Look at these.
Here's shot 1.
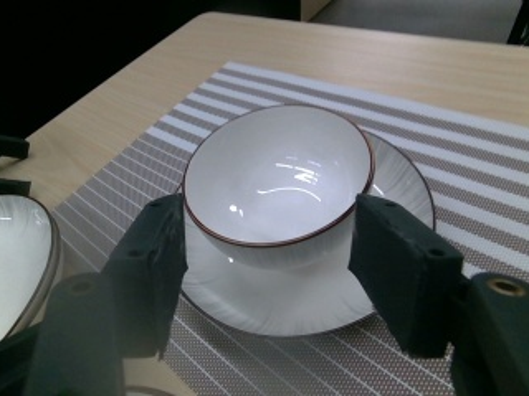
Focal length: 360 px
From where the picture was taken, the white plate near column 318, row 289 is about 23.6 cm away.
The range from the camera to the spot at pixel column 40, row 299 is 22.8 cm.
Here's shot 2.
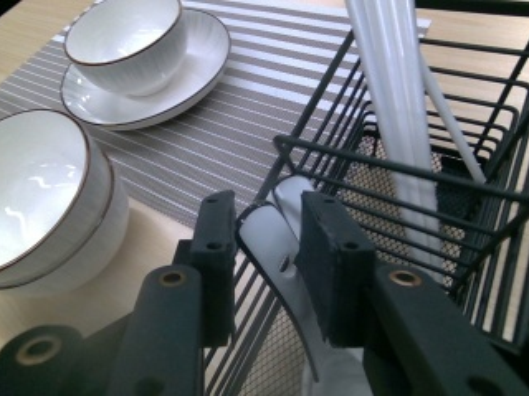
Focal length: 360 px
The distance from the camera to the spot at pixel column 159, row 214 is 28.9 cm.
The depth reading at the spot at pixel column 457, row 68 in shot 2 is 32.8 cm.
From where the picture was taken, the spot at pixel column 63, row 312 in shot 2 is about 25.2 cm away.
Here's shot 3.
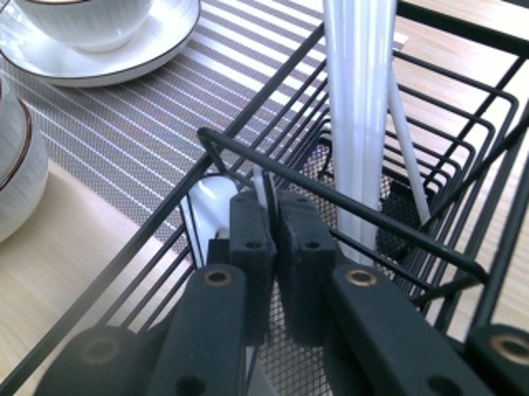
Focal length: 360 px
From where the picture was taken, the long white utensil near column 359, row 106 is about 14.6 cm away.
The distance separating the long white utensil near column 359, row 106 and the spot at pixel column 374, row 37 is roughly 2.6 cm.
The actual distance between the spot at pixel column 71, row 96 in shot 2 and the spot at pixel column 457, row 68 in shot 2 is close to 36.6 cm.
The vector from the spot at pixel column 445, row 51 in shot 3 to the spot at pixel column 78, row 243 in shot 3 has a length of 35.8 cm.
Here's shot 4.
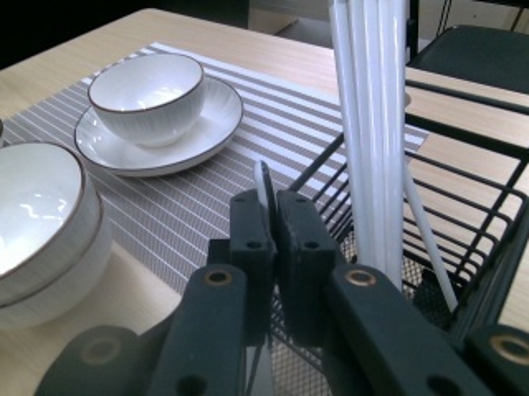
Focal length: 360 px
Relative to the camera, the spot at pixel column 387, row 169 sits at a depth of 17.4 cm.
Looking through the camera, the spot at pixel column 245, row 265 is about 7.7 cm away.
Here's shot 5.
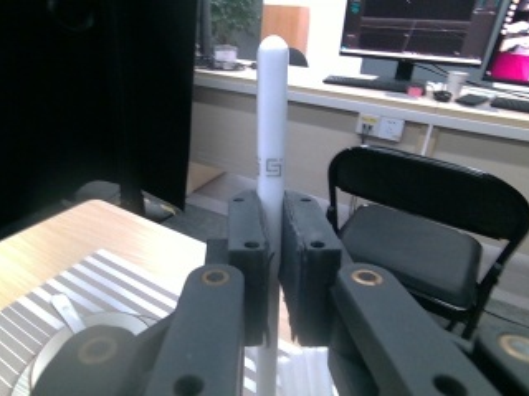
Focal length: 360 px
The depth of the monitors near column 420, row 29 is 153.0 cm.
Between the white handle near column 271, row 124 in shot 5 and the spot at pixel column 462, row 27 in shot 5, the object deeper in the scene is the spot at pixel column 462, row 27 in shot 5.
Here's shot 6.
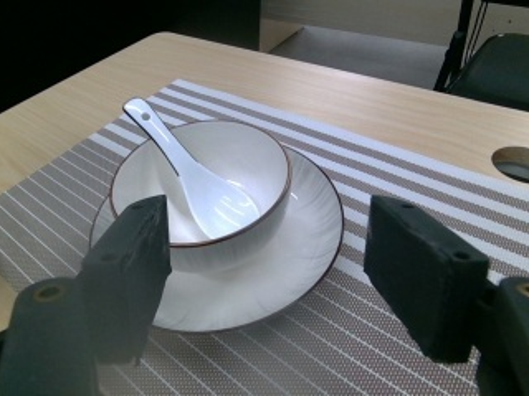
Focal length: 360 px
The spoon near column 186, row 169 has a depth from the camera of 25.3 cm.
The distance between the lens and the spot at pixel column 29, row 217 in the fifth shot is 151.7 cm.
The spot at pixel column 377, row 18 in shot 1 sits 177.7 cm from the camera.
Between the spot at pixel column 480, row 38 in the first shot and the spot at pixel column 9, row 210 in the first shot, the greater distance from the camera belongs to the spot at pixel column 480, row 38 in the first shot.
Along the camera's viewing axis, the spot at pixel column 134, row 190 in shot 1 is 33.6 cm out.
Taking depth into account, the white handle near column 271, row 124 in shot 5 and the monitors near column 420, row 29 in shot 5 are 171.5 cm apart.
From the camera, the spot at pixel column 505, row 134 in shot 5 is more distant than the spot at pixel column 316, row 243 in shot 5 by 120.0 cm.
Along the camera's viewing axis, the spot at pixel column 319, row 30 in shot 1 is 46.7 cm out.
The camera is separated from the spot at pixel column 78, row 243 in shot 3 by 22.8 cm.
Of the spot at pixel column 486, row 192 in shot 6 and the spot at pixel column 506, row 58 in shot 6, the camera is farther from the spot at pixel column 506, row 58 in shot 6.
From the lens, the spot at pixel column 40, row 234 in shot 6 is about 29.5 cm away.
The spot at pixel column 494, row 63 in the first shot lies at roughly 35.7 cm from the camera.
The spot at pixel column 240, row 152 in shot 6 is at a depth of 26.4 cm.
